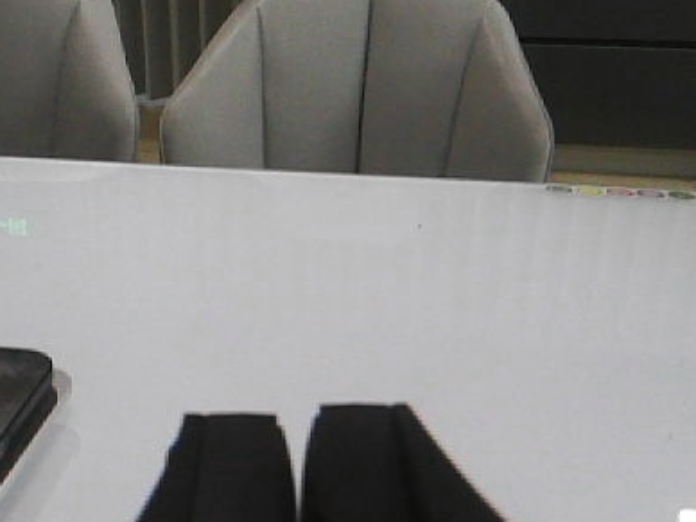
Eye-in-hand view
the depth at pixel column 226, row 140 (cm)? 110.3 centimetres or so.
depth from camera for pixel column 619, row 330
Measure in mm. It's 609 millimetres away.
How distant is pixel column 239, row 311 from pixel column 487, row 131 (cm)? Close to 53.9 centimetres.
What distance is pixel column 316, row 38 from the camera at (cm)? 112.8 centimetres or so.
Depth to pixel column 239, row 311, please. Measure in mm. I'd estimate 605 millimetres.
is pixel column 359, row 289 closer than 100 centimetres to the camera yep
